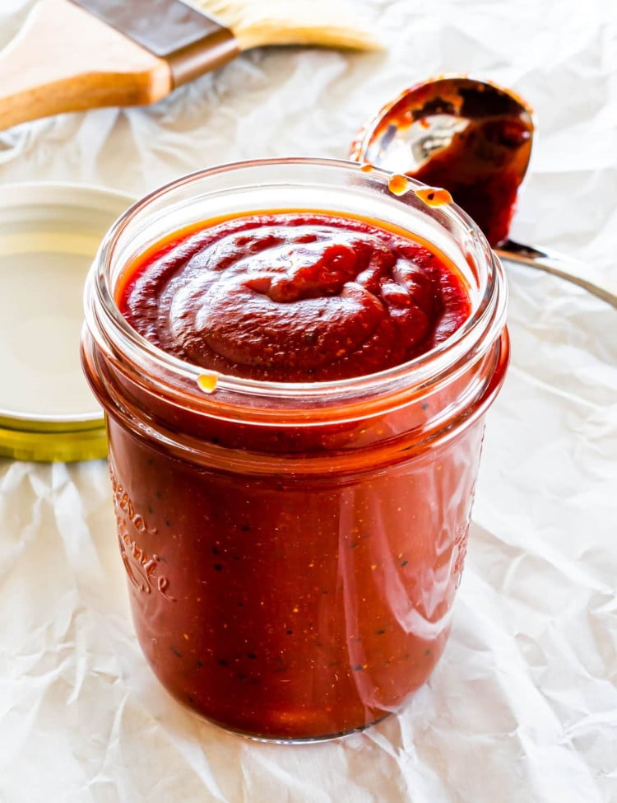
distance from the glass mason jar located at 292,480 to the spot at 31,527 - 128 mm.
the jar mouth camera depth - 290 mm.
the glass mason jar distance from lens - 298 mm.
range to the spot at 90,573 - 397 mm.
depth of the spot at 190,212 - 349 mm.
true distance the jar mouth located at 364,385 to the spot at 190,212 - 79 mm.
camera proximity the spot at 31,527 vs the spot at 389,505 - The spot at 389,505.
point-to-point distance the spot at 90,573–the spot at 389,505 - 114 mm.
